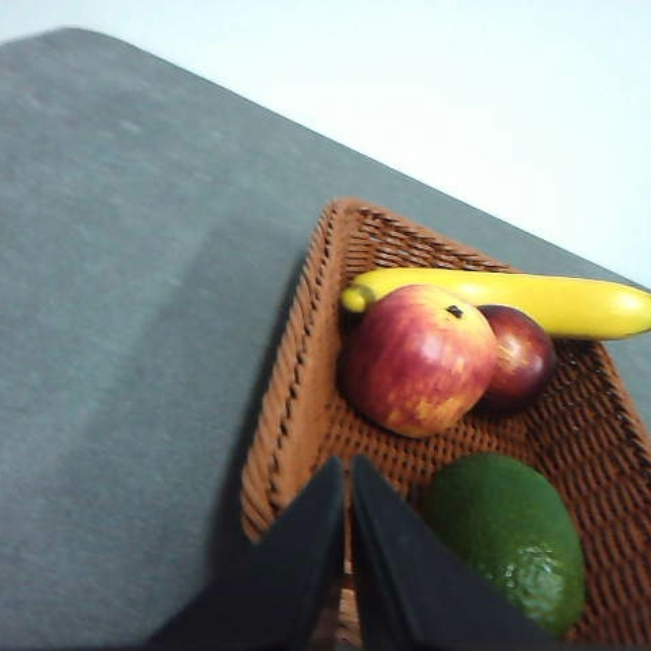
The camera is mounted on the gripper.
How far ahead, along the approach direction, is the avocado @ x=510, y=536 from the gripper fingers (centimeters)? 7.5 cm
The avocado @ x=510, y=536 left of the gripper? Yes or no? no
